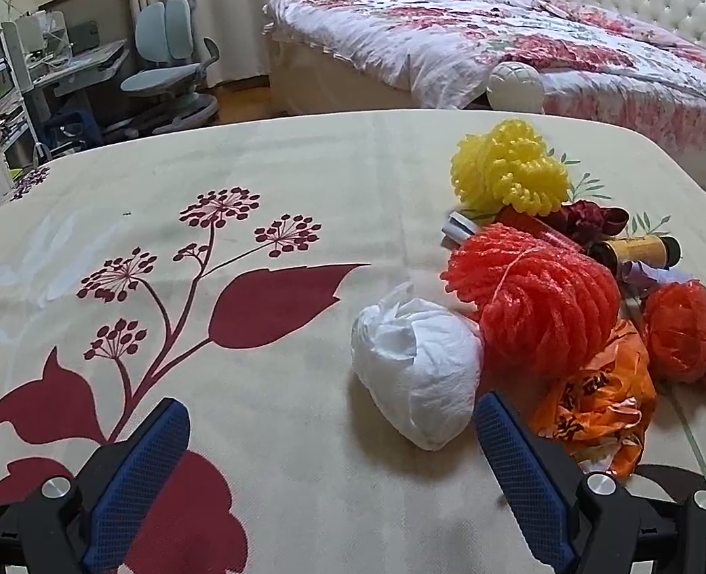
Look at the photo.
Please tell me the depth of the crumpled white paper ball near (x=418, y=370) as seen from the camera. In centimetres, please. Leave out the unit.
13.4
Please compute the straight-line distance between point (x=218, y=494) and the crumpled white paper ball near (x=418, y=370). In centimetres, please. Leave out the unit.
8.7
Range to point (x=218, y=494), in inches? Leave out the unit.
5.3
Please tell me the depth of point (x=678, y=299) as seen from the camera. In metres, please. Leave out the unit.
0.142
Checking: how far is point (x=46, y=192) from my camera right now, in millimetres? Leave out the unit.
340
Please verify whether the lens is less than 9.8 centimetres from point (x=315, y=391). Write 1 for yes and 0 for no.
0
